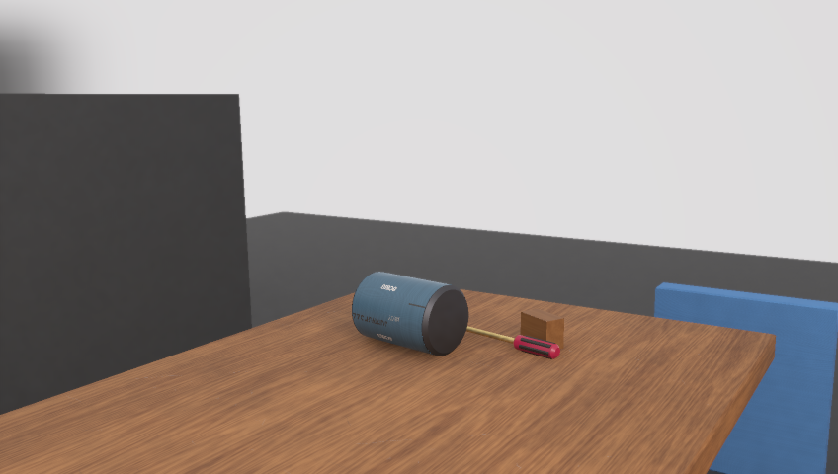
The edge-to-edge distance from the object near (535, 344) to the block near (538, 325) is 0.004m.
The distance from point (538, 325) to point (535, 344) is 0.029m.
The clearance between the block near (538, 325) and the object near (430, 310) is 0.061m.
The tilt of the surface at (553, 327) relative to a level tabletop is 90 degrees.
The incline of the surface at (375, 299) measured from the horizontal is 62 degrees.
